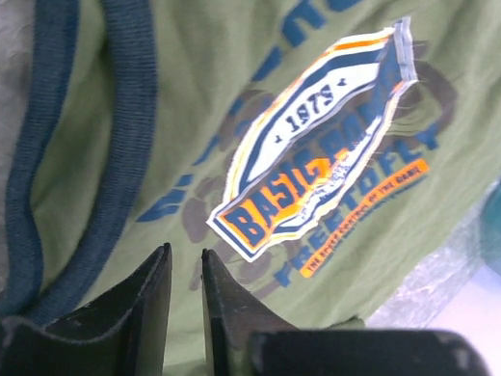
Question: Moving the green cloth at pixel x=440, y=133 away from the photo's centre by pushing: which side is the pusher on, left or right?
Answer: Left

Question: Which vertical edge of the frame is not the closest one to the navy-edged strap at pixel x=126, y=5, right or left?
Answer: Right

